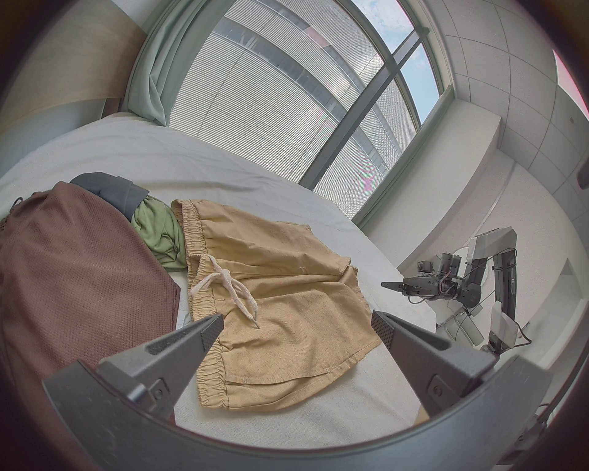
Could you tell me how far apart the spot at pixel x=303, y=204 and the spot at pixel x=250, y=236 really are in centimeters? Round it. Digits only. -> 62
Could you tell me how far apart the spot at pixel x=233, y=208 and the spot at pixel x=322, y=320 really are in centimeters? Round it. Digits only. -> 30
Could you tell me how far apart the spot at pixel x=210, y=232 and the spot at pixel x=194, y=186 really are in centimeters? Round it. Digits only. -> 24
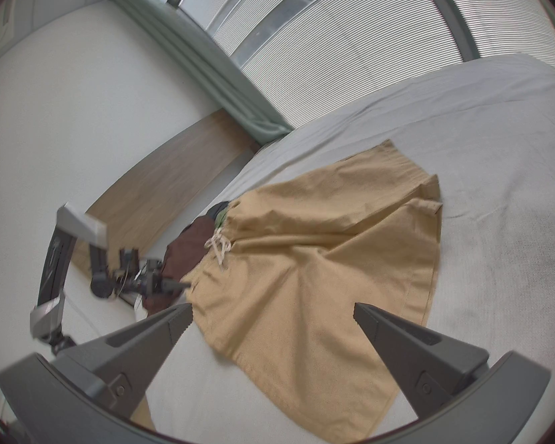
Could you tell me how far apart the spot at pixel x=157, y=264 and the spot at pixel x=397, y=133 really are in centimeters? Round it. Digits only. -> 66
Could you tell me how far apart the spot at pixel x=156, y=251 and the spot at pixel x=271, y=239 really are in centimeters? Round it. Digits only. -> 86
Could you tell me how far apart the spot at pixel x=225, y=241 and the spot at pixel x=372, y=130 really are in centimeters? Round it. Digits only. -> 48
